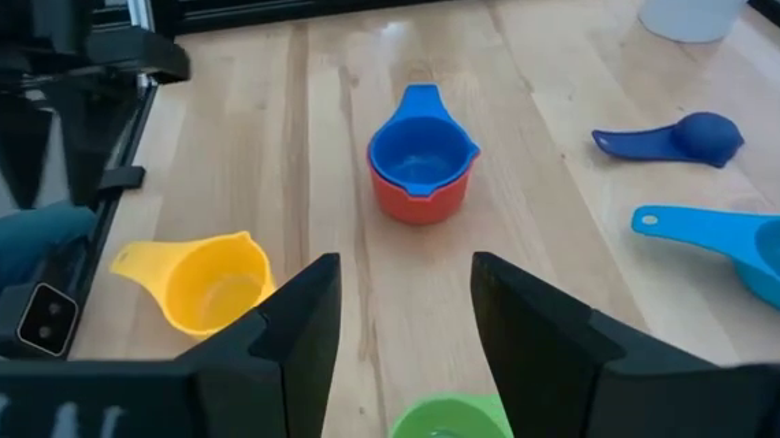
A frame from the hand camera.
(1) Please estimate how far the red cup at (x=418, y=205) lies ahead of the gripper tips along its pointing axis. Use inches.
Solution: Still 8.7 in.
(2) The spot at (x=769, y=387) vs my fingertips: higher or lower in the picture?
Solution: The spot at (x=769, y=387) is lower in the picture.
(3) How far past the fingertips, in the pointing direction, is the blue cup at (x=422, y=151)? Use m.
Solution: That'd be 0.283 m.
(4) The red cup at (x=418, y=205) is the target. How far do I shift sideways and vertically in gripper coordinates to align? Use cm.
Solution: To line the gripper up with the red cup at (x=418, y=205) in its own frame, it should move 3.3 cm right and 7.4 cm down.
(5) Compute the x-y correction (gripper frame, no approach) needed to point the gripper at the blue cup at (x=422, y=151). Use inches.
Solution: To line the gripper up with the blue cup at (x=422, y=151) in its own frame, it should move 1.7 in right and 1.8 in down.
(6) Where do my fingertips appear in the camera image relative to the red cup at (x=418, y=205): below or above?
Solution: The fingertips appear below the red cup at (x=418, y=205) in the camera image.
